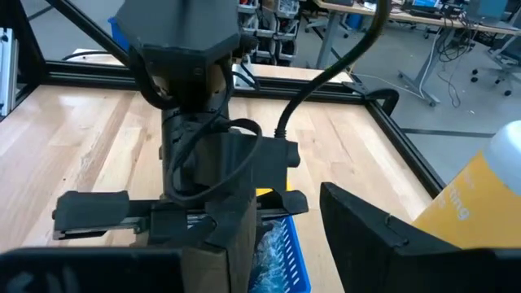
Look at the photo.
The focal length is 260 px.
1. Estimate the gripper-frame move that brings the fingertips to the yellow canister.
right: 17.8 centimeters, down: 8.5 centimeters, forward: 10.3 centimeters
